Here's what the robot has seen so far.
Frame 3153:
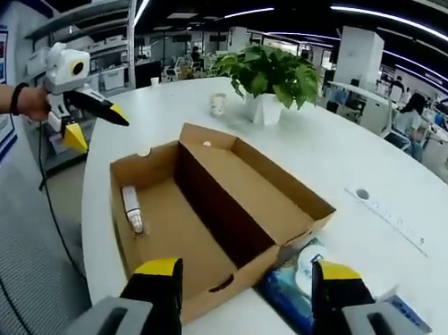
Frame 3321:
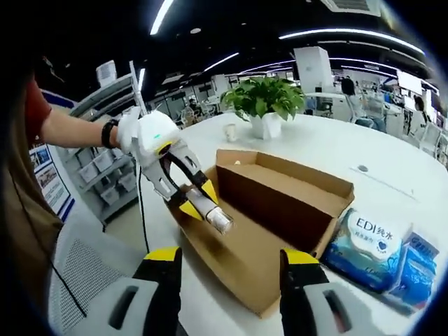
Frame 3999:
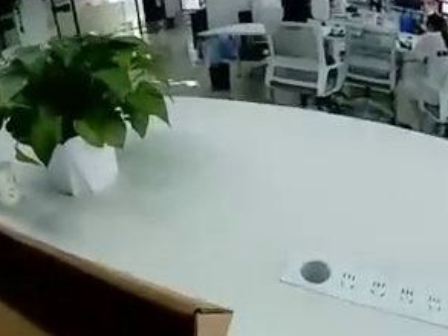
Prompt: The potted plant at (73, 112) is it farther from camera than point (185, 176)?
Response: No

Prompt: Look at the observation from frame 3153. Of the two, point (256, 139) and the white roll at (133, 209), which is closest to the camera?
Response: The white roll at (133, 209)

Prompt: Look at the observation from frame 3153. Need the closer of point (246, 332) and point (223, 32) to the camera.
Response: Point (246, 332)

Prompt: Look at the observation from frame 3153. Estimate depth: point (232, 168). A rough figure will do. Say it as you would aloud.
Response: Thirty-nine centimetres

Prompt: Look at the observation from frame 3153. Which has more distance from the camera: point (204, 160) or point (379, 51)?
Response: Point (379, 51)

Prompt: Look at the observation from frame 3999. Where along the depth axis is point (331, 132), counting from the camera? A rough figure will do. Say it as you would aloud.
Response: Seventy-seven centimetres

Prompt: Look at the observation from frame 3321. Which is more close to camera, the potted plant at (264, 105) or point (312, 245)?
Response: Point (312, 245)

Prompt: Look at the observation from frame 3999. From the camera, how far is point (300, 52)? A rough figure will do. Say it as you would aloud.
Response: Two hundred forty centimetres

